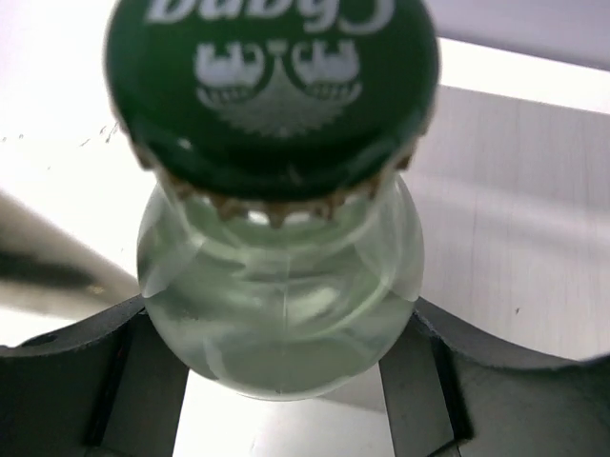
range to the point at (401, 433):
10.5 cm.
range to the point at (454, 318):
9.2 cm.
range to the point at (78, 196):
28.0 cm.
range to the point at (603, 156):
21.9 cm.
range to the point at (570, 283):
19.2 cm.
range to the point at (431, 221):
20.4 cm.
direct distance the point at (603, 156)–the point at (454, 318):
20.1 cm.
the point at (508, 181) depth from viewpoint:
21.3 cm.
